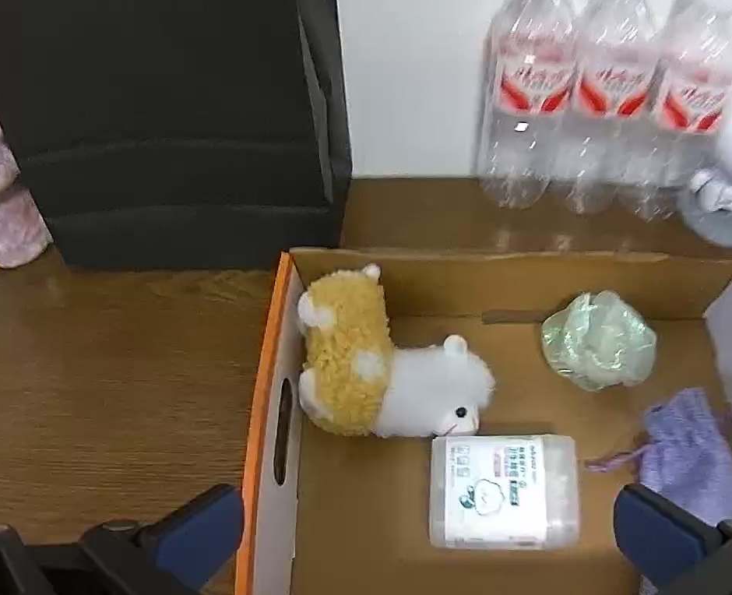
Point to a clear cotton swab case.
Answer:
[504,491]

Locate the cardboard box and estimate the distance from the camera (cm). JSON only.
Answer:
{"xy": [266, 371], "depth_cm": 32.5}

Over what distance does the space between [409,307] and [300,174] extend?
0.121m

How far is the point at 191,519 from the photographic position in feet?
0.364

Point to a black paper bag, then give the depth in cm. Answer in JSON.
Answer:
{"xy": [153, 59], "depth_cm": 32.8}

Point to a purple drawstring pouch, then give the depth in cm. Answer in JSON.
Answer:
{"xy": [695, 452], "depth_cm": 29.3}

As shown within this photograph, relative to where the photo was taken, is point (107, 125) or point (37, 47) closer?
point (37, 47)

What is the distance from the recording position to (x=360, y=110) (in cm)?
48.6

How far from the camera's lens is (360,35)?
0.427 meters

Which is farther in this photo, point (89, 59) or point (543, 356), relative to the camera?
point (543, 356)

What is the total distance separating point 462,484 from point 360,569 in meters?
0.084

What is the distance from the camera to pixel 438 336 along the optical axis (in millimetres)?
412

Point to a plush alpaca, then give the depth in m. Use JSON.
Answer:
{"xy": [387, 374], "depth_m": 0.340}

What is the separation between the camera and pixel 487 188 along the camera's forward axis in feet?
1.617

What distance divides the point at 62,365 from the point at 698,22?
55.5 cm

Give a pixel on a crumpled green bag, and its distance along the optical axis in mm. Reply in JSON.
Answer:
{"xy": [599, 339], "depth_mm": 344}

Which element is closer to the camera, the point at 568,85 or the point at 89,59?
the point at 89,59

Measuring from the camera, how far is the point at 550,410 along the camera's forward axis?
37.1 centimetres

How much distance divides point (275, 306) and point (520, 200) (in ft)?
0.823

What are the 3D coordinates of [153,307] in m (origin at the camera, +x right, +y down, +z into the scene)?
(-0.174, 0.006, 0.454)

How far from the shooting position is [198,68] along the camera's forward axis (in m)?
0.331

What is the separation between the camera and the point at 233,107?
0.352 meters

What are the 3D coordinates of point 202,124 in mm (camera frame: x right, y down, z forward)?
(-110, -115, 366)
